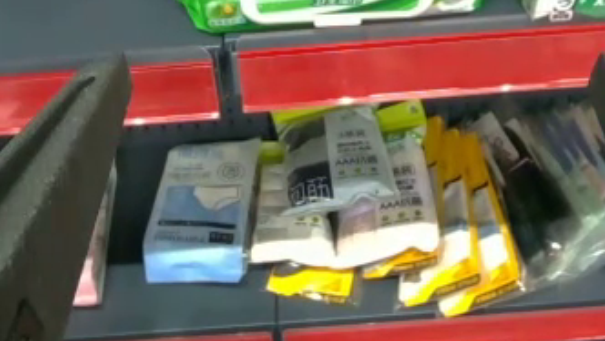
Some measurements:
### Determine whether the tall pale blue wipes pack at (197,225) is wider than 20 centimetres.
no

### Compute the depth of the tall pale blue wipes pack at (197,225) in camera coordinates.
72.6 centimetres

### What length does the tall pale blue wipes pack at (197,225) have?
17.4 centimetres

